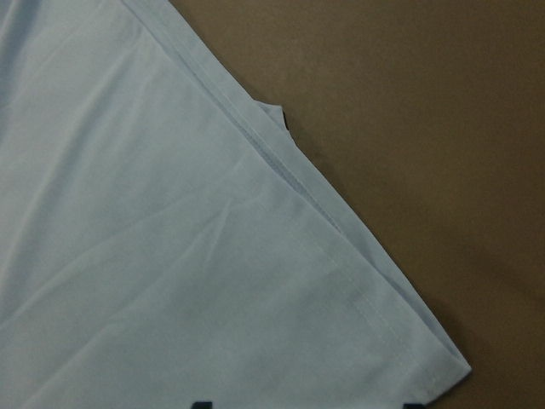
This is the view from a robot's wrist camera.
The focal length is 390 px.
Is the spot at (489, 81) in front of the spot at (106, 276), as seen from the camera?
(A) No (B) Yes
B
Is the spot at (493, 189) in front of the spot at (308, 193), as seen from the camera?
(A) No (B) Yes
B
Is the spot at (419, 26) in front of the spot at (444, 302), as seen from the camera?
(A) Yes (B) No
B
Distance of the spot at (340, 286) from the lens?
(A) 393 millimetres (B) 208 millimetres
B
What's the as-the-crow-flies distance from the spot at (444, 302) to the spot at (340, 286)?
(A) 11 millimetres (B) 109 millimetres (C) 23 millimetres (D) 51 millimetres
D
